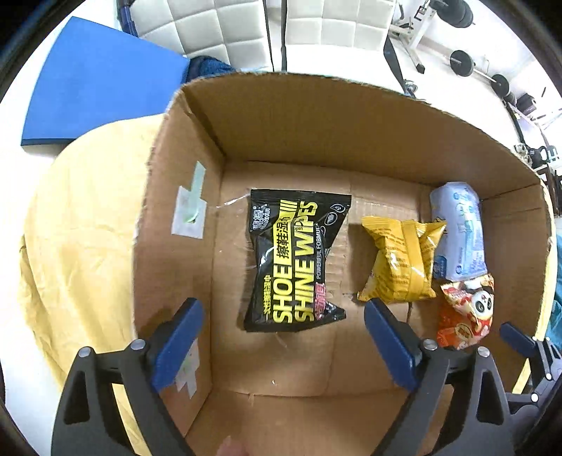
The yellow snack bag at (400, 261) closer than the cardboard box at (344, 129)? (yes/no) No.
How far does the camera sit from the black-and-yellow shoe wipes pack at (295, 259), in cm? 15.9 cm.
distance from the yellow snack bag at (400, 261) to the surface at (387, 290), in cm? 2.6 cm.
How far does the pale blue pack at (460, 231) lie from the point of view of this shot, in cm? 14.4 cm.
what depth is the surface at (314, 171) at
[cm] 18.3 cm.
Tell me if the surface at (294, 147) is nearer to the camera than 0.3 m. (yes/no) Yes.
